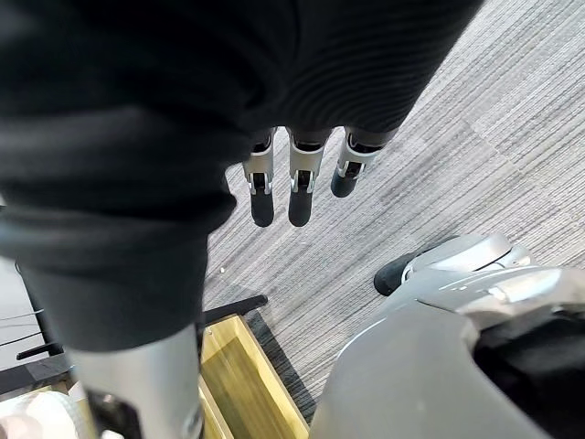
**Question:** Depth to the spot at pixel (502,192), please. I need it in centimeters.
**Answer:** 46.5 cm

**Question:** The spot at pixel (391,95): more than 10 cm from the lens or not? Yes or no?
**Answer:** no

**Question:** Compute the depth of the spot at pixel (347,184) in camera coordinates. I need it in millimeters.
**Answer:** 173 mm

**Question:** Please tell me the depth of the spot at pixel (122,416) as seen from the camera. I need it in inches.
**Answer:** 2.4 in

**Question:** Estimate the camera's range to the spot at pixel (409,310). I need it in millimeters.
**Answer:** 119 mm

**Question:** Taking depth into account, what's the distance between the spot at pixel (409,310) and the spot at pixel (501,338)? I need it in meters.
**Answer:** 0.032 m

